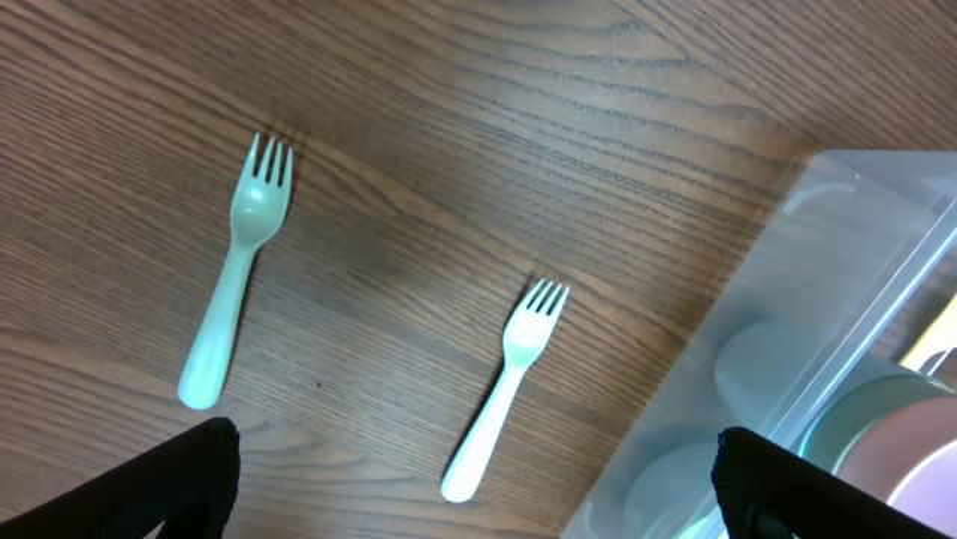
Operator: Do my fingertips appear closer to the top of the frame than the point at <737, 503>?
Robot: Yes
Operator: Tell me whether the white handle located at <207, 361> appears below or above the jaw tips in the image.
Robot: Above
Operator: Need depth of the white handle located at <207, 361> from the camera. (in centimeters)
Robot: 25.9 cm
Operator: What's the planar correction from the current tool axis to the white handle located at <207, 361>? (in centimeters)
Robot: Left: 14.6 cm, then down: 8.5 cm
